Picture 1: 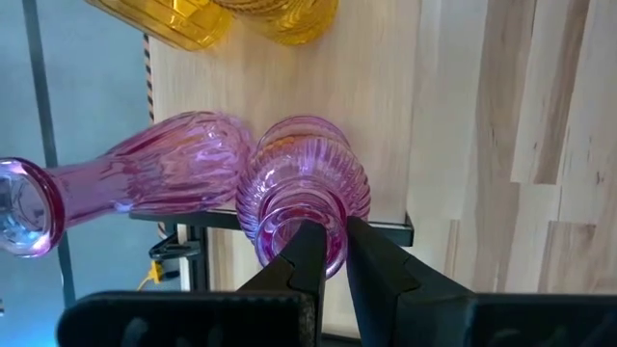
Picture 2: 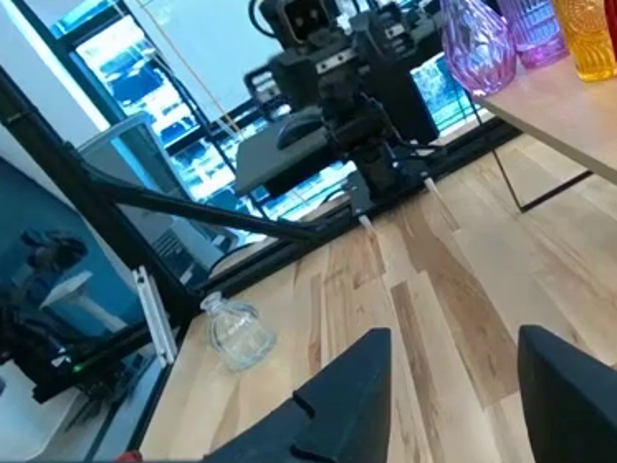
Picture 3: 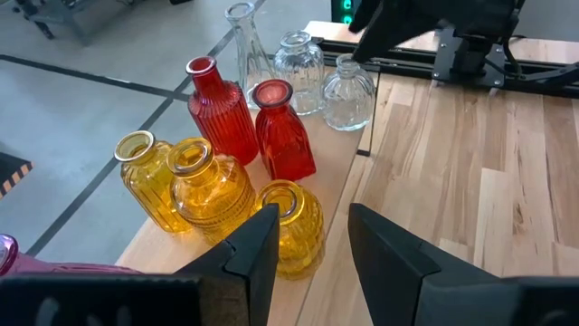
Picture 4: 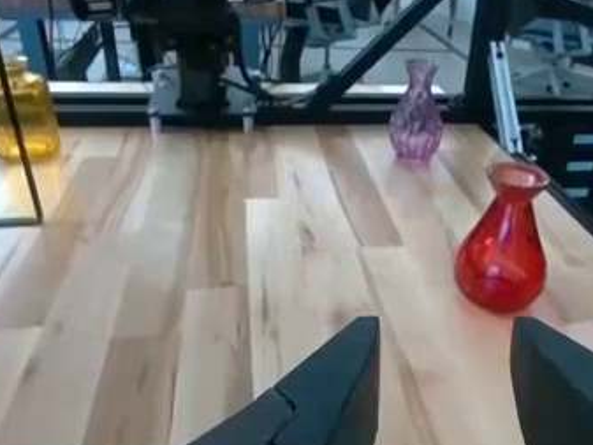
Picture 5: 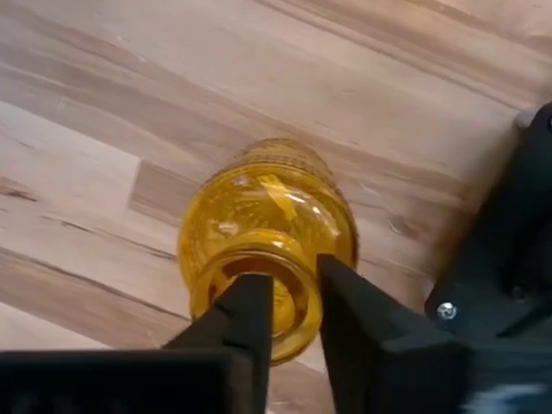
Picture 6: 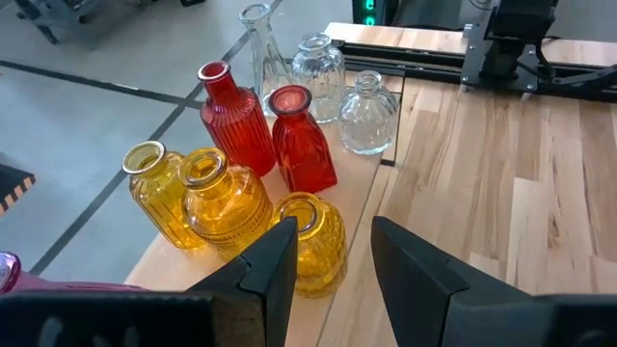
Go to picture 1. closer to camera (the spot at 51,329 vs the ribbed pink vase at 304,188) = ribbed pink vase at 304,188
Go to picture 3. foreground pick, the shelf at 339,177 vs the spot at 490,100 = shelf at 339,177
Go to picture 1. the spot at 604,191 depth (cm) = 32
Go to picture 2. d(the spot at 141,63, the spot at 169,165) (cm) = 151
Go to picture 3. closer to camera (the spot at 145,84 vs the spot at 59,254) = spot at 59,254
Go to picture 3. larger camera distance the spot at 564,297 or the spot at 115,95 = spot at 115,95
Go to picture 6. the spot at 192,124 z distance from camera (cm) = 209
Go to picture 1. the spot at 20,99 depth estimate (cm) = 151
